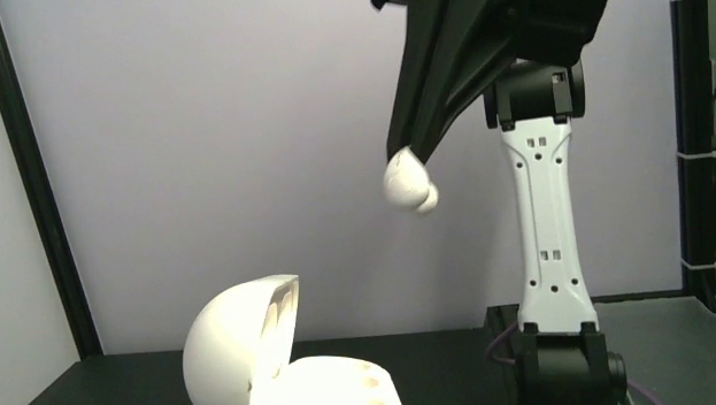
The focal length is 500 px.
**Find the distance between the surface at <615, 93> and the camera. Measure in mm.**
695

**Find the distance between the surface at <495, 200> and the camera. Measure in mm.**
757

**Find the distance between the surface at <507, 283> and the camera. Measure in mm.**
790

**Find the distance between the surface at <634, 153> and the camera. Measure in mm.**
714

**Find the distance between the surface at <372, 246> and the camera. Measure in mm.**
799

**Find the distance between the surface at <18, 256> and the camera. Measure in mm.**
793

